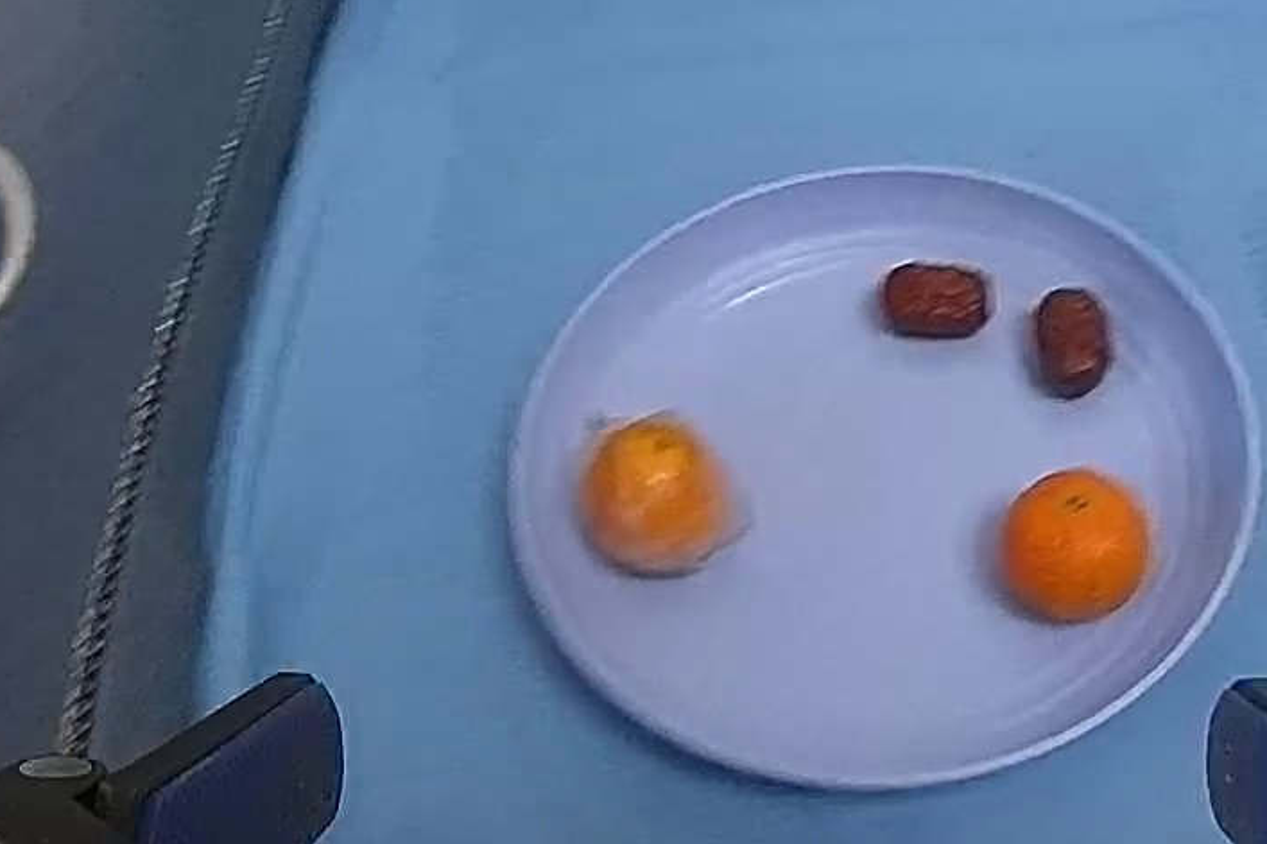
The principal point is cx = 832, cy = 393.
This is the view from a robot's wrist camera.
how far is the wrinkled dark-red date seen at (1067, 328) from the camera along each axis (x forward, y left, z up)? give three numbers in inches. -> 14.9, -3.2, 0.4
